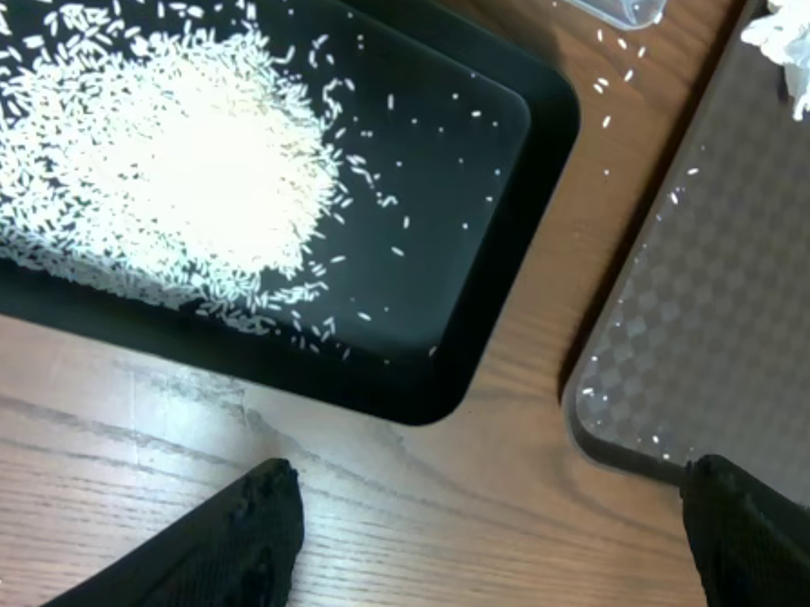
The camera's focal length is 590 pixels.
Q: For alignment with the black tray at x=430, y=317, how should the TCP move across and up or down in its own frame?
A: left 0.031 metres, down 0.087 metres
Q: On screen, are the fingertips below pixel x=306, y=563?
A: no
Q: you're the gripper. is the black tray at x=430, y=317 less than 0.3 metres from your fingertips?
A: yes
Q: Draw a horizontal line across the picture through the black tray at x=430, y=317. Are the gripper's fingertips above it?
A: no
